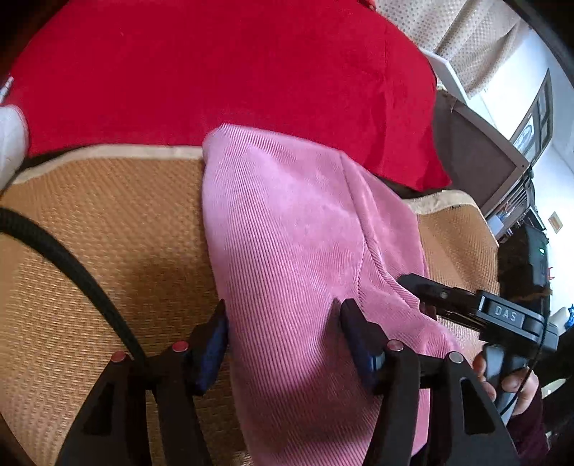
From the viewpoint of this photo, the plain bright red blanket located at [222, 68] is 27.7 centimeters away.
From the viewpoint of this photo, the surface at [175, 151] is 28.5 centimeters away.
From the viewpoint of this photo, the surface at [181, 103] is 27.7 centimeters away.
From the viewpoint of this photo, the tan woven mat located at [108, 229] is 17.0 centimeters away.
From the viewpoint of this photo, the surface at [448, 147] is 64.2 centimeters away.
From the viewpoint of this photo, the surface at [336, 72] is 34.8 centimeters away.
